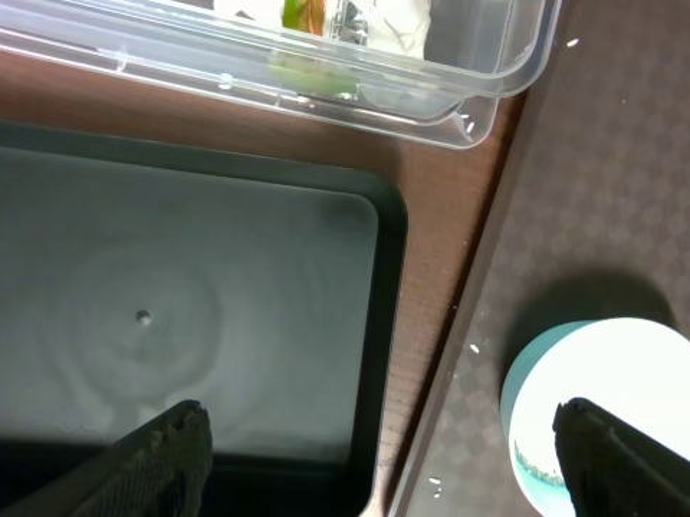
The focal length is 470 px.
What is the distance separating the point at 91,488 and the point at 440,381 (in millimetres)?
235

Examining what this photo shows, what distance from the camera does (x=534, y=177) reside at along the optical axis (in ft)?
0.890

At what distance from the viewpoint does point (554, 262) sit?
0.275m

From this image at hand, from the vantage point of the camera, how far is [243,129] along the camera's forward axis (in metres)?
0.264

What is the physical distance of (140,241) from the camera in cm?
26.5

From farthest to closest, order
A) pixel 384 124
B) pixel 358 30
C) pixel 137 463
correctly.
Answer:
1. pixel 384 124
2. pixel 358 30
3. pixel 137 463

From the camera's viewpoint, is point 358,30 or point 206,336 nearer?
point 358,30

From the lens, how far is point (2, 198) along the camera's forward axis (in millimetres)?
261

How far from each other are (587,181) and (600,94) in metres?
0.053

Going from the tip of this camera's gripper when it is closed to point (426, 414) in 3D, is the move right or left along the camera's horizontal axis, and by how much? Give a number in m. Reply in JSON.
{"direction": "right", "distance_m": 0.043}

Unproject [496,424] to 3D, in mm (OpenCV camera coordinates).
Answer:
(94, 103, 281)

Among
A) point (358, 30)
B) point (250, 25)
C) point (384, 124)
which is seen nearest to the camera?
point (250, 25)

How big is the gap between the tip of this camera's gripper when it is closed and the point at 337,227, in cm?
18.1

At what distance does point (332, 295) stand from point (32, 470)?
0.192 metres

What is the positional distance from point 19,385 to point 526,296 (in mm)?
293

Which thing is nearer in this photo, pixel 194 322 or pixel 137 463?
pixel 137 463

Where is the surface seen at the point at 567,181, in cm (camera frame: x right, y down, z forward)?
(13.4, -4.7, 27.2)

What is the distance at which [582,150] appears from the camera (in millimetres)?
271

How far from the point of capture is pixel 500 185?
27.1cm

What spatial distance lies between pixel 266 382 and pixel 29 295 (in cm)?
13.7

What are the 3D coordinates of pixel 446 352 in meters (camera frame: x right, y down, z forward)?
(0.061, 0.057, 0.277)

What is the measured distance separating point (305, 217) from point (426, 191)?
0.072m

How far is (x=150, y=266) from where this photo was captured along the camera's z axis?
266 mm

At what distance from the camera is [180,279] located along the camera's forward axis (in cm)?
26.7

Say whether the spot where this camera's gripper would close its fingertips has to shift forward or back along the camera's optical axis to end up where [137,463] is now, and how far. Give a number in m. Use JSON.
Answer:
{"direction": "back", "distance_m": 0.019}

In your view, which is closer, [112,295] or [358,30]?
[358,30]

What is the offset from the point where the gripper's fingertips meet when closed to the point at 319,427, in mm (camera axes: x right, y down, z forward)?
(-21, 66, 181)
